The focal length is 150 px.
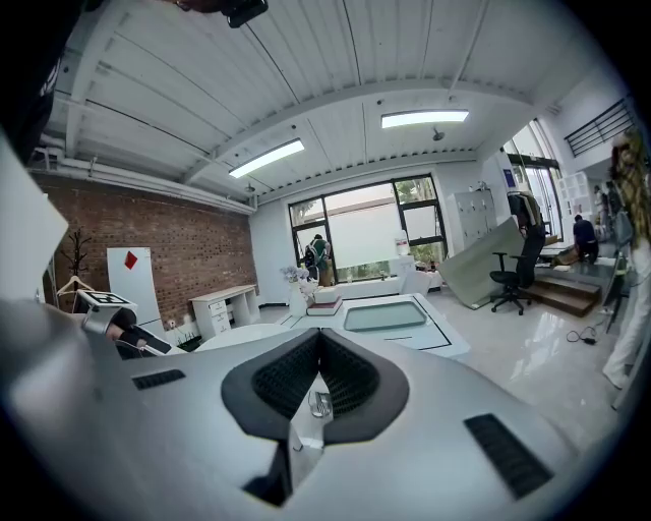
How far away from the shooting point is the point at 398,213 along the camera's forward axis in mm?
3217

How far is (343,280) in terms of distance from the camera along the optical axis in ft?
11.986

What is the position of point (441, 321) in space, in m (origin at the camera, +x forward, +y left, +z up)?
(0.478, -0.459, -0.249)

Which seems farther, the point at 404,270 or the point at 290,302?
the point at 404,270

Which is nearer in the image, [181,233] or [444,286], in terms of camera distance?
[181,233]

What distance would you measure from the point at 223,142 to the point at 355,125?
76.80 inches

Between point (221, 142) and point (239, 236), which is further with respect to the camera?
point (239, 236)

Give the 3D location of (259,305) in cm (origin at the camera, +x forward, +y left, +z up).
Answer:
(380.4, 166.0, -130.7)

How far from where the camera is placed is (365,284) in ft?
10.212

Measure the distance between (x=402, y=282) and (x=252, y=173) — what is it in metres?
3.621

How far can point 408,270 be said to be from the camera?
2575 mm

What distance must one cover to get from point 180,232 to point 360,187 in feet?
12.673

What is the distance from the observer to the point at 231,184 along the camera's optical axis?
2.888 meters

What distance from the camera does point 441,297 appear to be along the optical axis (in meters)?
2.377

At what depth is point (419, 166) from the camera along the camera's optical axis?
2.756 m

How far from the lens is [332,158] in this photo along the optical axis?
268.4cm

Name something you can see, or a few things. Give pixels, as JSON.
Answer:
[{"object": "plate", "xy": [243, 336]}]

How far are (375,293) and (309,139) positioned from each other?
10.131ft
